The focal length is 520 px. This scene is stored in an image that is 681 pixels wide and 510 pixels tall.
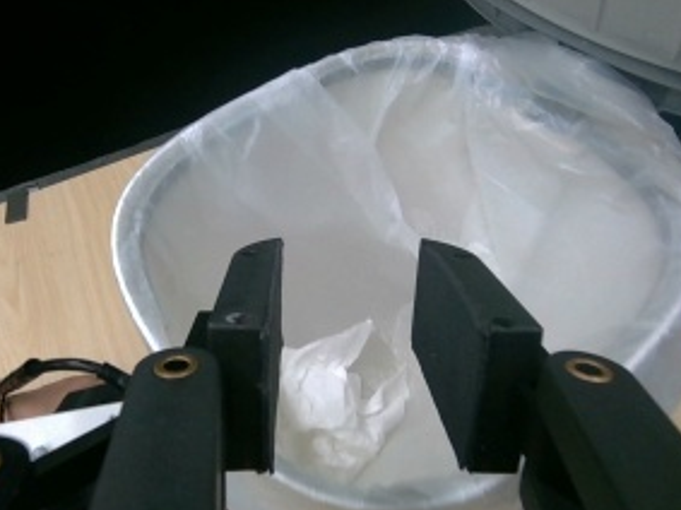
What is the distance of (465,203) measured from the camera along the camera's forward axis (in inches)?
11.86

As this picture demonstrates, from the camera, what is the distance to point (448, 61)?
0.262m

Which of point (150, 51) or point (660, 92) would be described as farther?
point (150, 51)

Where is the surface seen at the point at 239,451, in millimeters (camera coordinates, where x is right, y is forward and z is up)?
(-15, 77, -29)

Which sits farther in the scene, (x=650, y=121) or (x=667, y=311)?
(x=650, y=121)

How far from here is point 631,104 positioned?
0.215 meters

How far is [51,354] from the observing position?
1.383ft

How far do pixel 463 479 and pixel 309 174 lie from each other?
0.543 ft

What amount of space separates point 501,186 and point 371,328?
100mm

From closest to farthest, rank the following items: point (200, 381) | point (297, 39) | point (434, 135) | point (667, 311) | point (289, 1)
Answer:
1. point (200, 381)
2. point (667, 311)
3. point (434, 135)
4. point (289, 1)
5. point (297, 39)

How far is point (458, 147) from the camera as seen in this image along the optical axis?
0.286 metres

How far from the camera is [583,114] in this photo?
226 mm

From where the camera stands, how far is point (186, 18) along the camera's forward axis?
3.611 ft

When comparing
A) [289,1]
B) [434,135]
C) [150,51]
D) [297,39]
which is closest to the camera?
[434,135]

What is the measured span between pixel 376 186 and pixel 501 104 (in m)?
0.073

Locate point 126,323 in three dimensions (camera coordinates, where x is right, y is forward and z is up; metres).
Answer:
(-0.186, 0.441, -0.059)

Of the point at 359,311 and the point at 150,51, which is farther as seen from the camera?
the point at 150,51

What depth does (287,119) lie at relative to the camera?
0.802ft

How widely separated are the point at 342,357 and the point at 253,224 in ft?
0.275

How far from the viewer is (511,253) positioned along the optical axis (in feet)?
0.970

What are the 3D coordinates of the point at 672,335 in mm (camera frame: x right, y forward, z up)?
(99, 165, -24)

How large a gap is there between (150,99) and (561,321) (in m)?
1.171
